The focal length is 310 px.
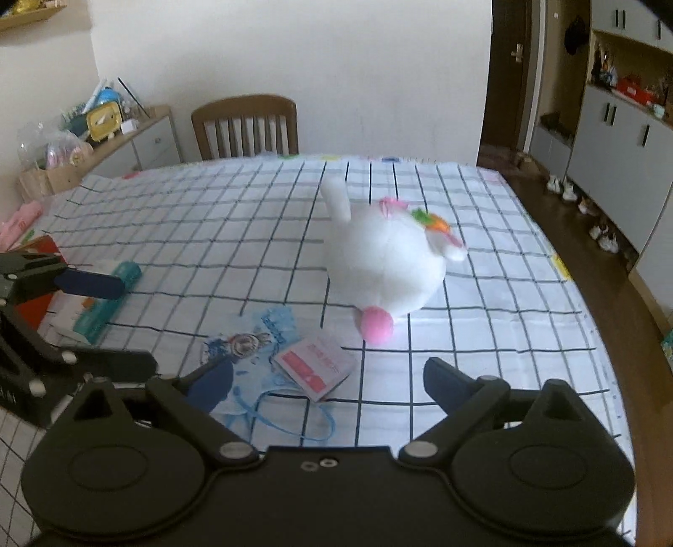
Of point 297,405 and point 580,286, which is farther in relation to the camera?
point 580,286

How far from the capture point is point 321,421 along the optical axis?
0.684 ft

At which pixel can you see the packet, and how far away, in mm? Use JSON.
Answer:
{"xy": [313, 364], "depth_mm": 233}

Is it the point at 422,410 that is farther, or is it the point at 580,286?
the point at 580,286

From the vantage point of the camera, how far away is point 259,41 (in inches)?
33.94

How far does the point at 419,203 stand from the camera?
40.8 cm

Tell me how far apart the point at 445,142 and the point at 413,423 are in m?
1.215

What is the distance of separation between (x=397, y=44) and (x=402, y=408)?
1.171m

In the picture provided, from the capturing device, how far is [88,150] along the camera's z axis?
0.718 metres

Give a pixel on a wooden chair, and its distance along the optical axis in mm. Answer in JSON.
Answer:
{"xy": [246, 126], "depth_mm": 1073}

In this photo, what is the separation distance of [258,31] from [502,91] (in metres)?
2.306

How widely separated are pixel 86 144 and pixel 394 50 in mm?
1110

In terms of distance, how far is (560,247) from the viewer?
4.895 feet

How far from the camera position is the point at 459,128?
1.068 metres

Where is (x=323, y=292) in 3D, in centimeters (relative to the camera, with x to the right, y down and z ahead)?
(-0.7, 0.4, 29.9)

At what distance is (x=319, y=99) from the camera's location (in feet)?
3.381

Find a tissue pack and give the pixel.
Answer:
[98,303]

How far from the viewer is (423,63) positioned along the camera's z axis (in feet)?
2.953

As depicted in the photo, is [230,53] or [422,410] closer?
[422,410]

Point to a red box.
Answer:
(32, 311)

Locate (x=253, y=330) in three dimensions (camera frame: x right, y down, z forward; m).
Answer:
(-0.067, 0.037, 0.263)
